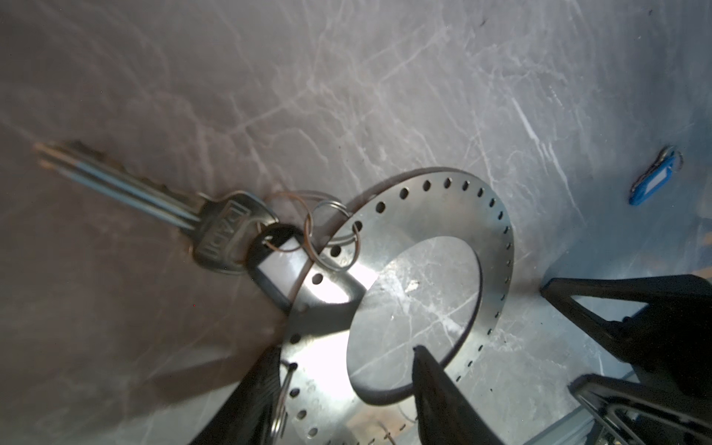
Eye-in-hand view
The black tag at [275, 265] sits 9 centimetres from the camera.
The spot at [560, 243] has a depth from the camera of 17 centimetres.
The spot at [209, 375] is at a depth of 9 centimetres.
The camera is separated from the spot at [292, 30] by 7 centimetres.
